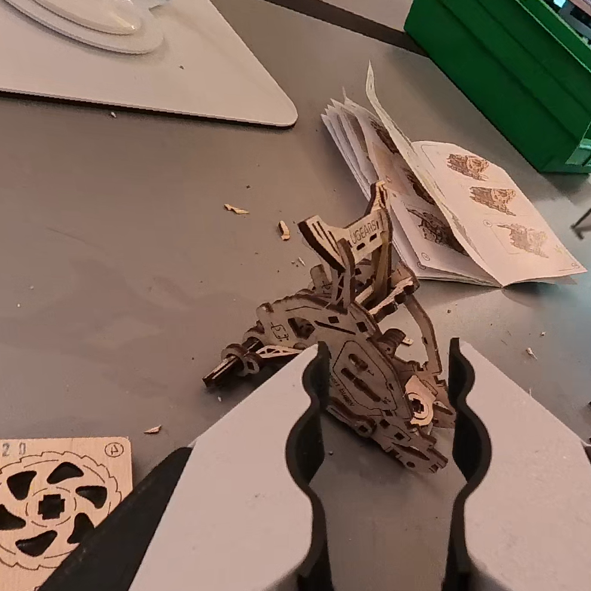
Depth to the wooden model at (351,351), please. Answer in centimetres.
17.5 centimetres
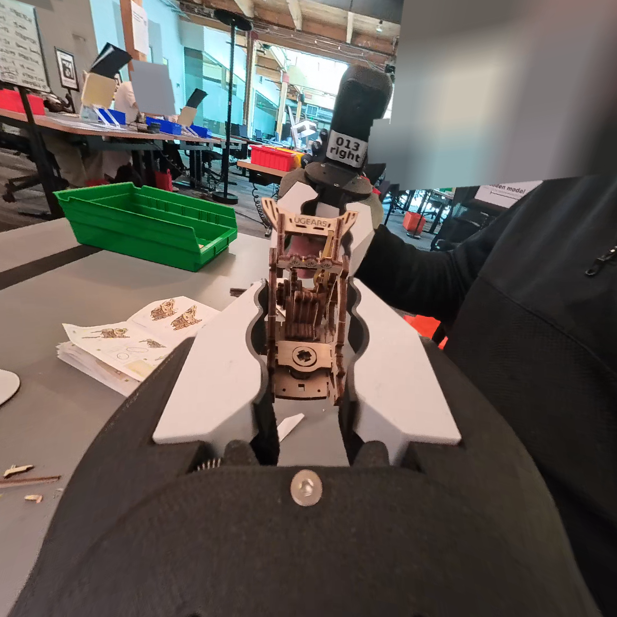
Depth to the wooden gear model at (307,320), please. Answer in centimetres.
15.8 centimetres
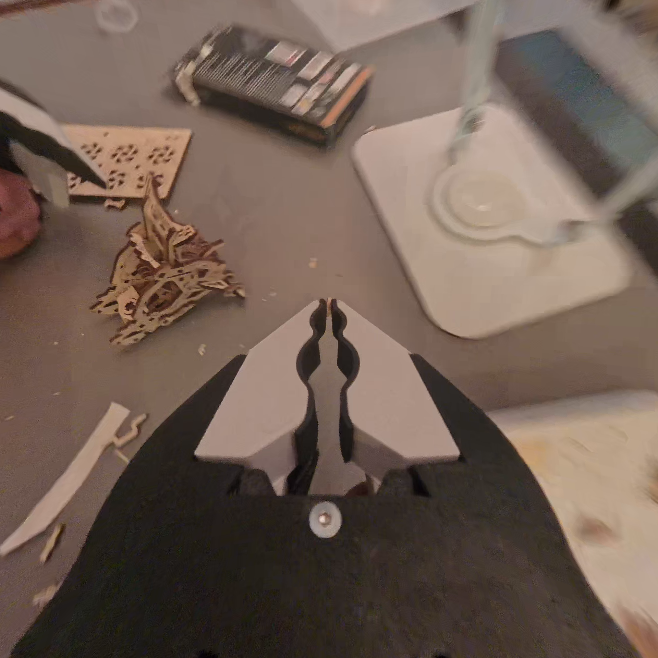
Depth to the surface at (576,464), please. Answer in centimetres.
16.0 centimetres
